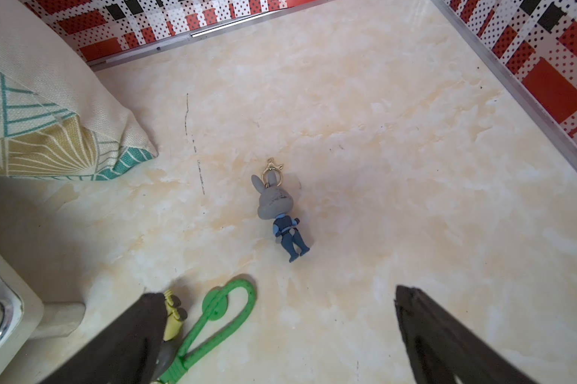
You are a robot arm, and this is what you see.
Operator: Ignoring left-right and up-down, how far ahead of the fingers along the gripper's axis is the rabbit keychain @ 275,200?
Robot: 129mm
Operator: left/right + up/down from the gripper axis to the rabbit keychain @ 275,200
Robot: 5mm to the left and 38mm down
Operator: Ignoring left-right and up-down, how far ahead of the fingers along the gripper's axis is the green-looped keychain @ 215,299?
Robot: 86mm
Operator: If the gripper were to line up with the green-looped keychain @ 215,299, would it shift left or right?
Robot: left
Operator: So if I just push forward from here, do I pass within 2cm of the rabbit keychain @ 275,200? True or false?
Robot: false
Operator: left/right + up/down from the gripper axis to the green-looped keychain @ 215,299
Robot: 57mm to the left and 108mm down
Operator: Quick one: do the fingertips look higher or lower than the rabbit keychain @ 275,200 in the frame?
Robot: lower
